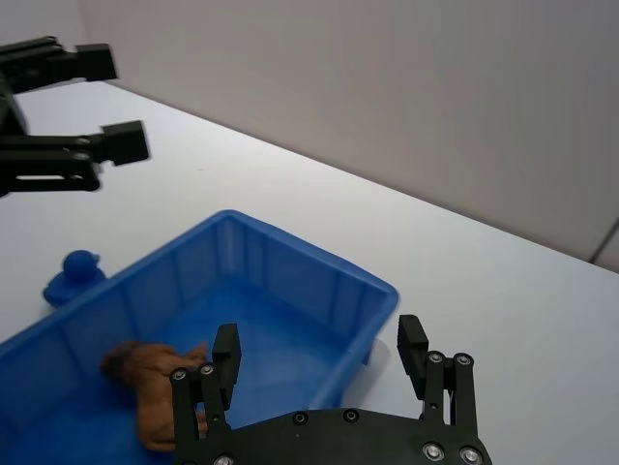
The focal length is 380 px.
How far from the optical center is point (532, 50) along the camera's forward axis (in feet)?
1.283

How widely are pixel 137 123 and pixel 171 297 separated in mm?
177

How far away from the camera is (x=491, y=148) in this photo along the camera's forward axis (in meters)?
0.459

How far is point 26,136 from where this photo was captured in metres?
0.164

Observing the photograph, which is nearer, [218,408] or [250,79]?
[218,408]

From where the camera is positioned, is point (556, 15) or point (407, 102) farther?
point (407, 102)

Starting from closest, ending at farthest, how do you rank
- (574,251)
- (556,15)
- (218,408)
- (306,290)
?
1. (218,408)
2. (306,290)
3. (556,15)
4. (574,251)

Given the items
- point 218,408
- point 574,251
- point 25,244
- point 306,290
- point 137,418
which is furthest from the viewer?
point 574,251

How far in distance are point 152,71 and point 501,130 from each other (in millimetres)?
626

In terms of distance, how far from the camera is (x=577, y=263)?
447 millimetres

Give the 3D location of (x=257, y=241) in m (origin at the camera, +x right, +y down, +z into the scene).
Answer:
(-0.044, 0.008, 0.341)

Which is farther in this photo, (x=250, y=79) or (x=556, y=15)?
(x=250, y=79)

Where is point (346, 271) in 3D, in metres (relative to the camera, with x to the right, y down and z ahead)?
(0.031, 0.031, 0.301)

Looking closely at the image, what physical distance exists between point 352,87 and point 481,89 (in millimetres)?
166

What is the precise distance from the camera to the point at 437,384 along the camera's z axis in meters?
0.141

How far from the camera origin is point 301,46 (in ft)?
1.746

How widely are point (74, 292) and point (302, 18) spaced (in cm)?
43.4

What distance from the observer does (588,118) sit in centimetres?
39.2

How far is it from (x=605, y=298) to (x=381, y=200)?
27.3cm

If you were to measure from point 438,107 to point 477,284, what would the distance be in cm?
22.1

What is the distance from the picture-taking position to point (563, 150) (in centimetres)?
41.8

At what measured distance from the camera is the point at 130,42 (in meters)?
0.721

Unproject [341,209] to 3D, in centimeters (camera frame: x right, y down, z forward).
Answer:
(4.5, -3.0, 49.5)
